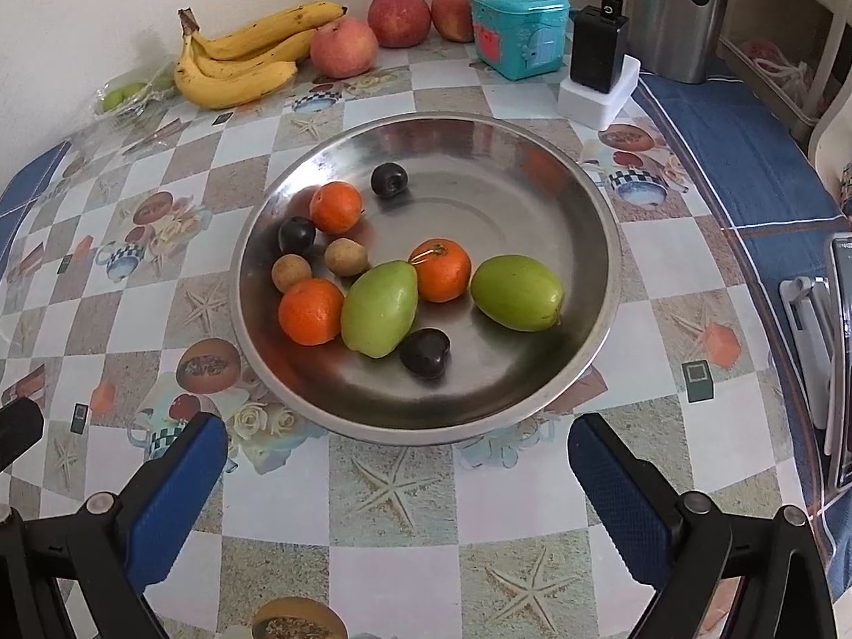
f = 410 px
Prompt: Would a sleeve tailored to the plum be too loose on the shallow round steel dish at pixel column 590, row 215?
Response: no

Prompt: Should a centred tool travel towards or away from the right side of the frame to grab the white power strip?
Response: towards

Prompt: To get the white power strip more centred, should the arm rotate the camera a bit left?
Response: no

